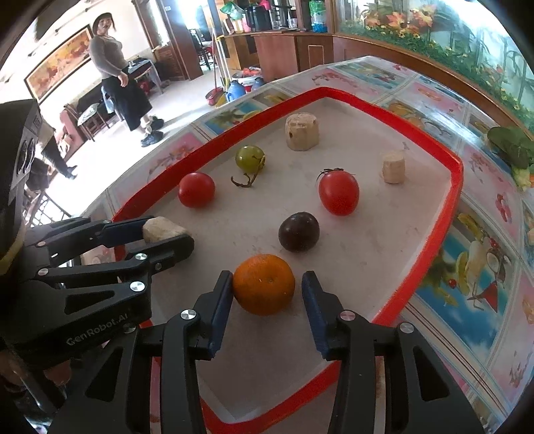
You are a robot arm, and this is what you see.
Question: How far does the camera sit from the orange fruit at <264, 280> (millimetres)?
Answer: 103 mm.

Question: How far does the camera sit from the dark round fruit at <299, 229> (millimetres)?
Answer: 126 mm.

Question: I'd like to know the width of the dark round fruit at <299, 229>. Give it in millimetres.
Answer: 27 mm.

